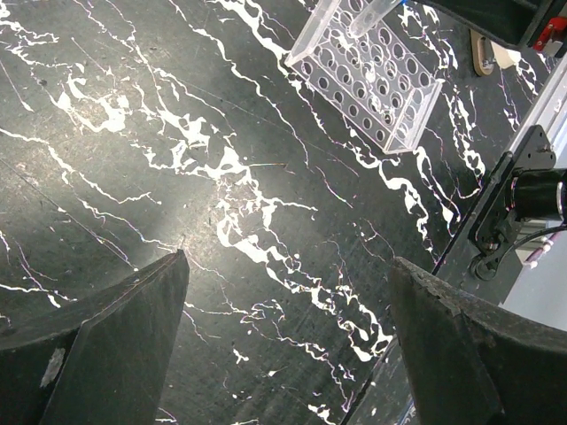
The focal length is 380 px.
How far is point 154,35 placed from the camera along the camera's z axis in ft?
0.856

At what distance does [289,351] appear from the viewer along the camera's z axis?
32.1 cm

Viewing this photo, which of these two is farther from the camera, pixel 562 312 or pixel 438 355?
pixel 562 312

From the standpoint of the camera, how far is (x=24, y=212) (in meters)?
0.228

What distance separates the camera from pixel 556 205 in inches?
16.34

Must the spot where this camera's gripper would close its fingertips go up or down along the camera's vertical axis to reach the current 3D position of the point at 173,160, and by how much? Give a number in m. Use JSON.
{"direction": "up", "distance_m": 0.055}

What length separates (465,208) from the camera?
43.3cm

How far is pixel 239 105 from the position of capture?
0.293 m

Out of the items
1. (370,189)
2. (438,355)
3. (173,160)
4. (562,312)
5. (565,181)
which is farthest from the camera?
(562,312)

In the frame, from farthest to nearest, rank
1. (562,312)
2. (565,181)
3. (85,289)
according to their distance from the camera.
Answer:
1. (562,312)
2. (565,181)
3. (85,289)

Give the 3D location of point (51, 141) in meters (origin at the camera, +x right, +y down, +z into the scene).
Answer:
(-0.140, -0.043, 0.233)

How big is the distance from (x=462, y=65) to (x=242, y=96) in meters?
0.275

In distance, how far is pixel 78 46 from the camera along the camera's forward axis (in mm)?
239

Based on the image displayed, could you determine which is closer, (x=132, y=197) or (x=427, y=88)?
(x=132, y=197)

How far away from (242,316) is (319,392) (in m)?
0.110

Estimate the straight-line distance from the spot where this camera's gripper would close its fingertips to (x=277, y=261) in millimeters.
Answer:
165

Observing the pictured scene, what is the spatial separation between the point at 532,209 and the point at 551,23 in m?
0.322

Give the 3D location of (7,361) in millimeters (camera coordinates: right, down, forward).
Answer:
(-41, 22, 57)

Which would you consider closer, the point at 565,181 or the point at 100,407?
the point at 100,407

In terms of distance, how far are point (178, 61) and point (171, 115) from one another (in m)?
0.039

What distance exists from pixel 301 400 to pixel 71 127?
277 millimetres

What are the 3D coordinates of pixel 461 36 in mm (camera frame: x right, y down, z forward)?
(198, -196, 420)

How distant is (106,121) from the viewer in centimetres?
24.8

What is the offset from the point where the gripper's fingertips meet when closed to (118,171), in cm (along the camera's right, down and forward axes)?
(-10.9, -4.6, 10.3)

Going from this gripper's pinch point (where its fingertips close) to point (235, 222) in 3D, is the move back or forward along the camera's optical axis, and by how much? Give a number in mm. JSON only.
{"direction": "forward", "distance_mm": 144}

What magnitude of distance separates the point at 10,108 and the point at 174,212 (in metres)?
0.113

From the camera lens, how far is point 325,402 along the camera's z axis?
34.2cm
